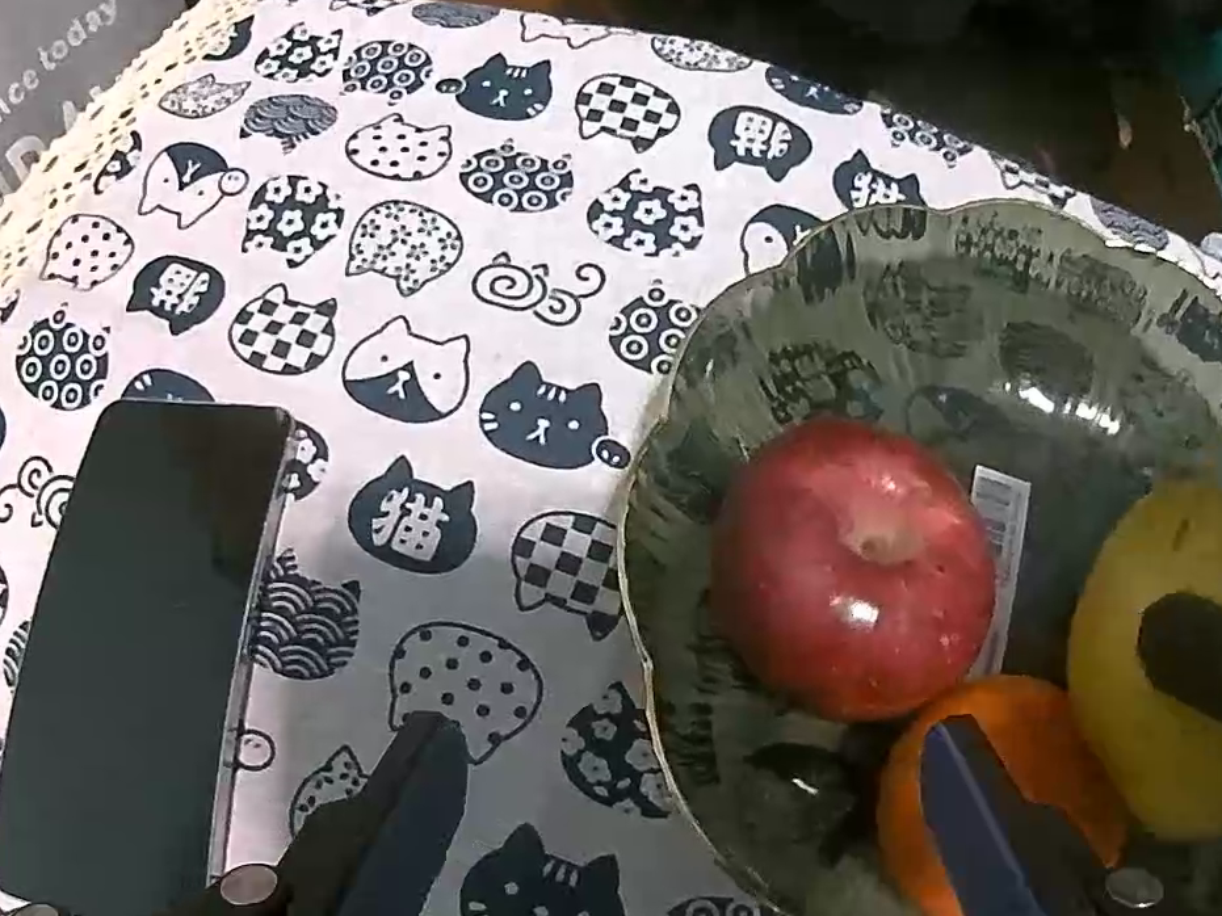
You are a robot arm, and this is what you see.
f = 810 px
**Which side edge of the image, right or left, would the red apple reach if pushed sideways along the longest route out?**
Left.

**If a robot used the red apple's position as its estimate of where the dark phone is, which way would that estimate be off in the image, left or right?**
Right.

**If arms enter from the left and right edges of the photo and the nearer arm always does the grasp, should the right arm take the dark phone?**
No.

